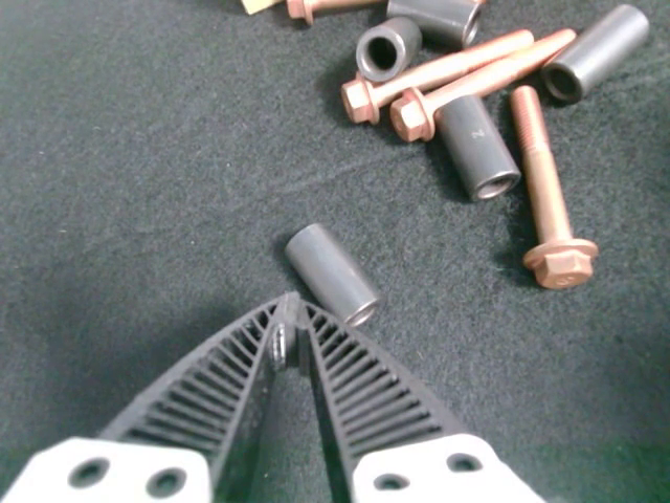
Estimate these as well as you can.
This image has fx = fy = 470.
The distance from pixel (x=312, y=324) to the lone dark sleeve at (x=332, y=277) is 38 mm.
The estimated depth of pixel (x=393, y=306) from the camera is 163 mm.
From where the picture was taken, the lone dark sleeve at (x=332, y=277) is about 155 mm away.
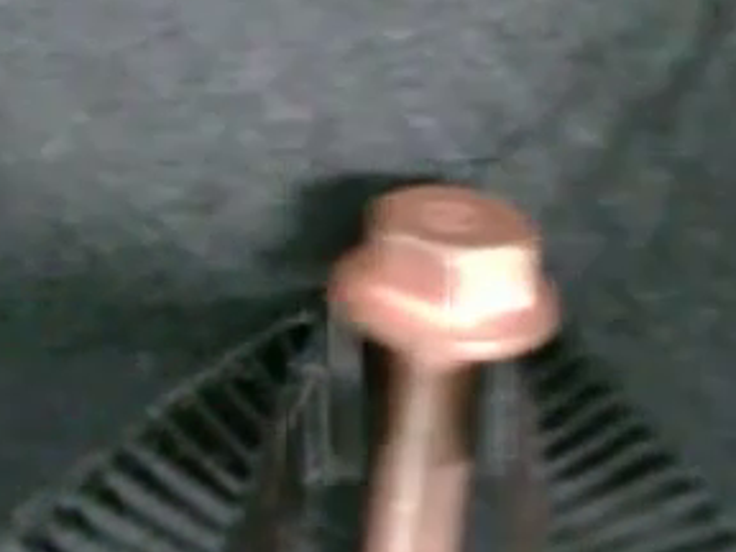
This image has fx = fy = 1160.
The distance from the copper bolt at (x=438, y=282) to pixel (x=233, y=384) is 20 mm.
The estimated depth of the copper bolt at (x=438, y=282) from the camera is 101 mm.
From where the picture was taken, pixel (x=497, y=34) is about 100 mm away.
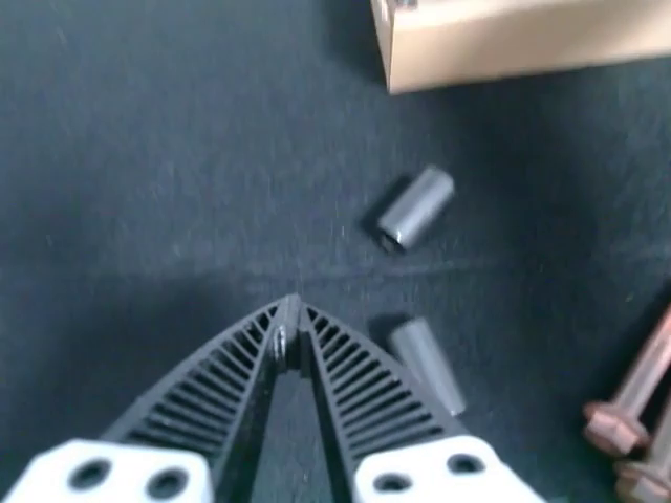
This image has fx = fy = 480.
The distance from pixel (x=284, y=110) to the dark worktop at (x=158, y=157) is 60 mm.
The estimated depth of the dark worktop at (x=158, y=157) from the camera is 209 mm.
From where the picture was taken, pixel (x=373, y=459) is about 77 mm away.
